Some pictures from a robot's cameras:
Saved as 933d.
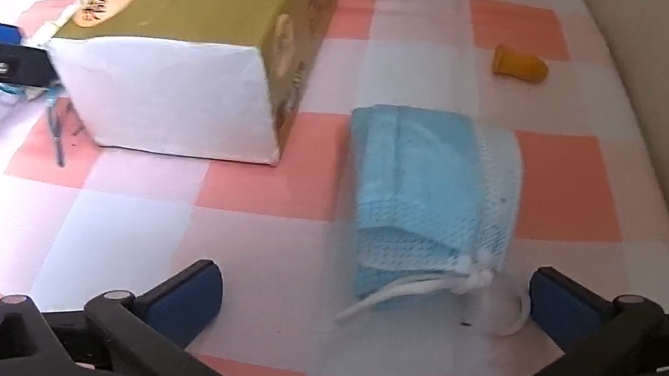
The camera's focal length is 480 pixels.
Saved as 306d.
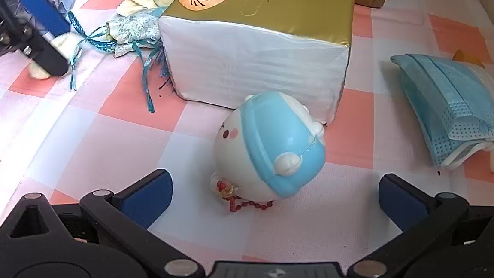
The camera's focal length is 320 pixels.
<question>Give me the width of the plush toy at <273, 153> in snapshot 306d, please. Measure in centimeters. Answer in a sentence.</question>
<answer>Side to side, the width of the plush toy at <273, 153> in snapshot 306d is about 3.9 cm.</answer>
